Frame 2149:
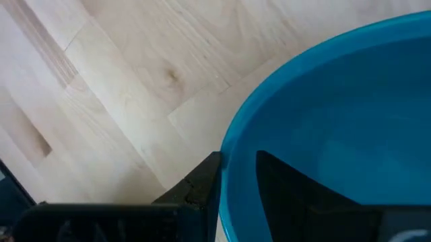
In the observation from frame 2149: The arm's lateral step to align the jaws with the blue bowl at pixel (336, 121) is 5.9 cm to the right.
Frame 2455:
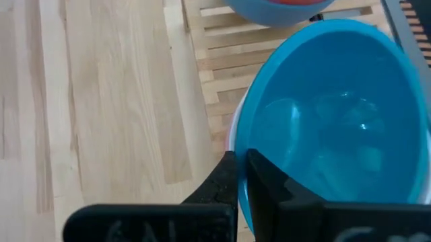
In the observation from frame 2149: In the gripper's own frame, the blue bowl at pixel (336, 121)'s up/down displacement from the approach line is 1.2 cm up.
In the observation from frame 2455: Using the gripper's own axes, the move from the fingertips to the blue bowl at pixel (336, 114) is 8.4 cm to the right, 0.2 cm up and 6.5 cm forward.
